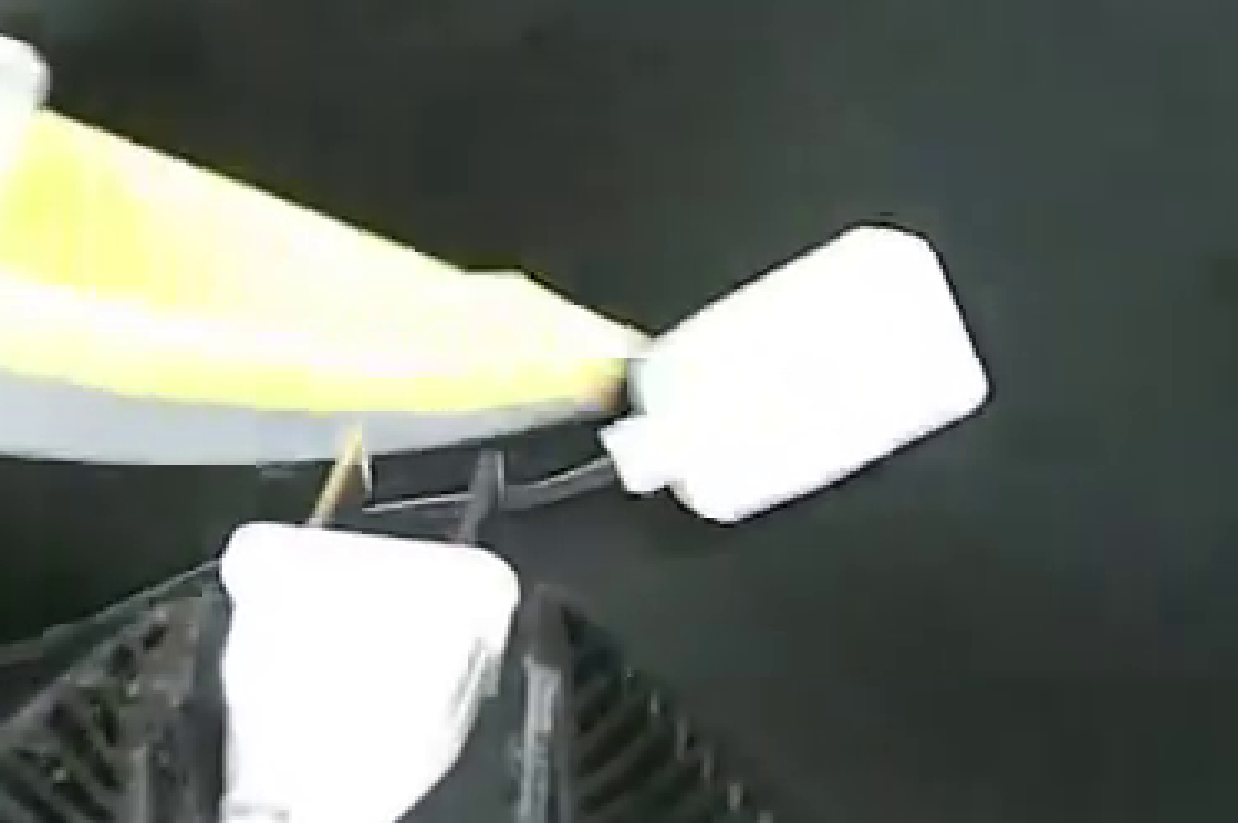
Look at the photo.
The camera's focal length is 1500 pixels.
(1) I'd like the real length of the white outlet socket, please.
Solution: ~5.8 centimeters.
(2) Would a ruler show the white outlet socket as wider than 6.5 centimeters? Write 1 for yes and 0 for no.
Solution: 0
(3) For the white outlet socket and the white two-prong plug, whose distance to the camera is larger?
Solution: The white outlet socket.
